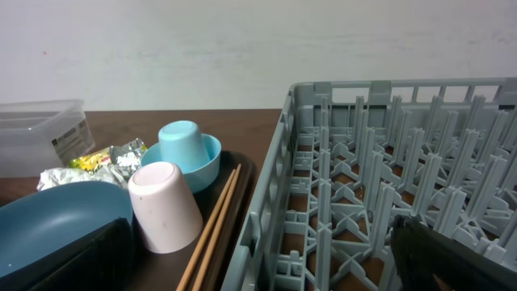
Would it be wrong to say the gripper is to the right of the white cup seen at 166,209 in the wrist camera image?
no
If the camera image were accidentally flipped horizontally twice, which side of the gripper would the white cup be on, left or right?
left
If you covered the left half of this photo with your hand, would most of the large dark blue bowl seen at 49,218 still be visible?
no
